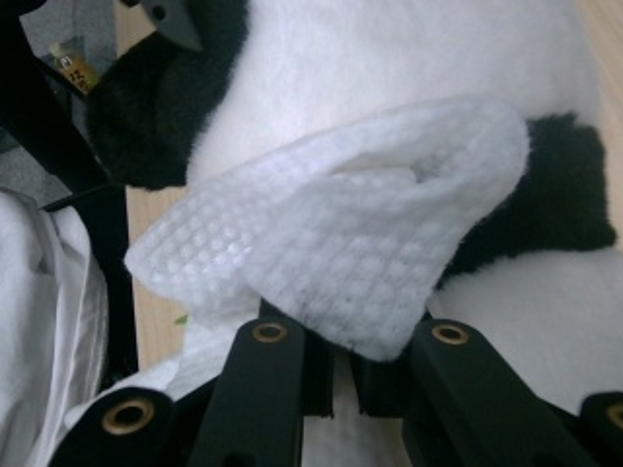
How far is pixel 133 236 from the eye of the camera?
0.793ft

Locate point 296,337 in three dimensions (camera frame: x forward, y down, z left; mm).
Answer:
(71, 17, 3)

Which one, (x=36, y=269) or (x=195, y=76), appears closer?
(x=195, y=76)

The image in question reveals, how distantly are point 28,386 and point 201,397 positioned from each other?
257mm

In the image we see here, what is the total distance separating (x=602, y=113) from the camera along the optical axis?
218 mm

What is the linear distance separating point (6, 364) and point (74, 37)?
141.4 cm

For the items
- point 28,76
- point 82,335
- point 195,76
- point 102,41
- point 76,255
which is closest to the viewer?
point 195,76

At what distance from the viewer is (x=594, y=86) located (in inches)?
8.72

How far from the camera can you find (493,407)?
0.181 ft

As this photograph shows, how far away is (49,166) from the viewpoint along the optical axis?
49.0cm

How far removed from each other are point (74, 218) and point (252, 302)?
0.990 feet

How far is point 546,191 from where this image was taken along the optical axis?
0.639ft

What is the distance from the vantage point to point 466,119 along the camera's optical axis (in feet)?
0.328

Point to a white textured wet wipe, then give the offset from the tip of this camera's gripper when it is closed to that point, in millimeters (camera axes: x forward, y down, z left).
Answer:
(347, 255), offset (-23, -4, -4)

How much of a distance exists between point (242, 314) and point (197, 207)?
0.105ft

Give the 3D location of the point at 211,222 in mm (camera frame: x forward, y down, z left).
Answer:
(110, -3, 26)

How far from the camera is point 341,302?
3.40 inches

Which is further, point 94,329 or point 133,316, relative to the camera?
point 133,316
